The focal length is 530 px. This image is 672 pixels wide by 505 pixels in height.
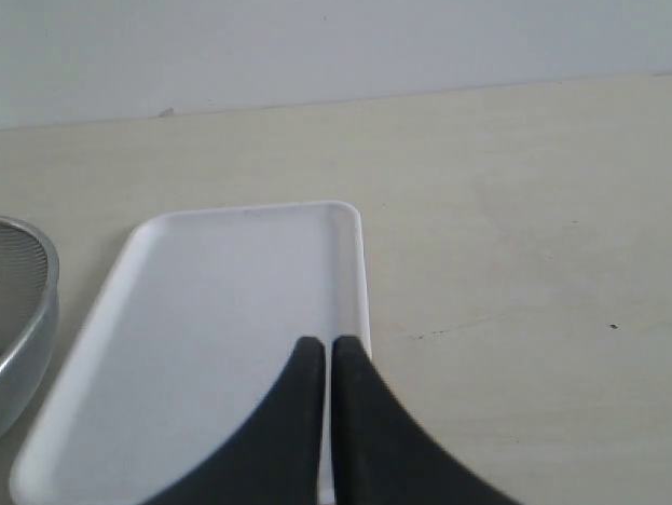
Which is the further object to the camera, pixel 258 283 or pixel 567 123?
pixel 567 123

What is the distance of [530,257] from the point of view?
0.41 metres

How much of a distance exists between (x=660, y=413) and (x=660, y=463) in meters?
0.03

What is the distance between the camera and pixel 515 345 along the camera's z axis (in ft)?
1.12

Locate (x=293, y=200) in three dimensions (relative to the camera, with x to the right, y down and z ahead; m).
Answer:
(-0.040, -0.050, 0.501)

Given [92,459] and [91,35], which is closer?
[92,459]

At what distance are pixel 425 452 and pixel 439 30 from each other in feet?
2.03

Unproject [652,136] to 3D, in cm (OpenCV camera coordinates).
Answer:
(31.8, -11.7, 53.5)

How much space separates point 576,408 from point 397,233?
0.19 metres

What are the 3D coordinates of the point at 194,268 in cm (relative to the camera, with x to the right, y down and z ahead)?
(-11.4, 1.3, 43.1)

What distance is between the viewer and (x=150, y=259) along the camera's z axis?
444 millimetres

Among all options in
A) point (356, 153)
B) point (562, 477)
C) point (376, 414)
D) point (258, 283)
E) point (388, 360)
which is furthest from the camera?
point (356, 153)

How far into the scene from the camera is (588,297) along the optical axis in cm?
37.1

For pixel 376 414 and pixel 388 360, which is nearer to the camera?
pixel 376 414

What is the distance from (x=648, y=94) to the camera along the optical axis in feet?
2.01

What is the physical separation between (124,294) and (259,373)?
5.42 inches

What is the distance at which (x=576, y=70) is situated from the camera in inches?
25.67

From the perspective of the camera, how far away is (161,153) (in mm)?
600

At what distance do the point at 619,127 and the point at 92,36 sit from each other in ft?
1.91

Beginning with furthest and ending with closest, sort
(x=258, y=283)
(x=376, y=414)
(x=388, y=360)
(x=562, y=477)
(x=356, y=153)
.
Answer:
(x=356, y=153) > (x=258, y=283) > (x=388, y=360) > (x=562, y=477) > (x=376, y=414)

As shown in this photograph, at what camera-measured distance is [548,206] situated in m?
0.46

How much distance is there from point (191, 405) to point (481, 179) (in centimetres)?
32.5

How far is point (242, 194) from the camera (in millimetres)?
517
